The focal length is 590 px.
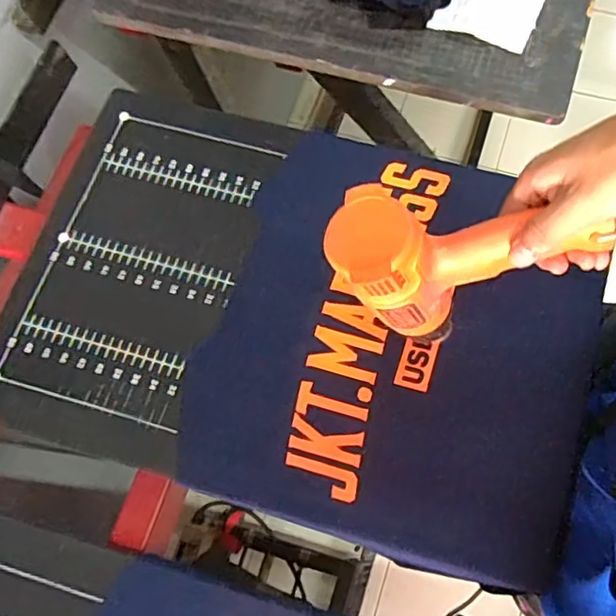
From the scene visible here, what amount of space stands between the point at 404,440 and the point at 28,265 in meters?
0.45

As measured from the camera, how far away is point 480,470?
0.53 m

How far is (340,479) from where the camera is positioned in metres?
0.55

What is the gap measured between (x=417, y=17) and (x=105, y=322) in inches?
19.82

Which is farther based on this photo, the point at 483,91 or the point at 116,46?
the point at 116,46

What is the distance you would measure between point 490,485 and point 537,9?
57.2 centimetres

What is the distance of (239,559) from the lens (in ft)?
3.64

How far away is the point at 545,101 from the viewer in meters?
0.65

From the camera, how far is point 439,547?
520 mm

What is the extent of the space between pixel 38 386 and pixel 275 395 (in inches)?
9.57

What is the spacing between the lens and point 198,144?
70.8 centimetres

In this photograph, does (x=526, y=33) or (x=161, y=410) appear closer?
(x=161, y=410)

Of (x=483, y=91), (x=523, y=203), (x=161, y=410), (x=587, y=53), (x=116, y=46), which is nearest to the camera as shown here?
(x=523, y=203)

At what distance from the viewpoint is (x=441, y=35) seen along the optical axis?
0.70 meters

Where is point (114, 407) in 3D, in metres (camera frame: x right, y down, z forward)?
(-0.184, 0.101, 0.619)

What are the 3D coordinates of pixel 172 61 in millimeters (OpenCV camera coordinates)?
(-223, -427, 1093)

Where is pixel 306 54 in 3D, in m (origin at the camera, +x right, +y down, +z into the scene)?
(0.005, -0.310, 0.741)

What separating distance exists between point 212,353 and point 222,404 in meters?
0.05

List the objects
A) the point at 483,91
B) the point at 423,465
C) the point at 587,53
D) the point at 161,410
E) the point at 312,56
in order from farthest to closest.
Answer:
the point at 587,53 → the point at 312,56 → the point at 483,91 → the point at 161,410 → the point at 423,465

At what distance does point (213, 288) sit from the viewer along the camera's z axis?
0.64 meters

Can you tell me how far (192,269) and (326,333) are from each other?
165 millimetres

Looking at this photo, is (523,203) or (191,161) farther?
(191,161)

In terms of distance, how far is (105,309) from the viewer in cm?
66.0
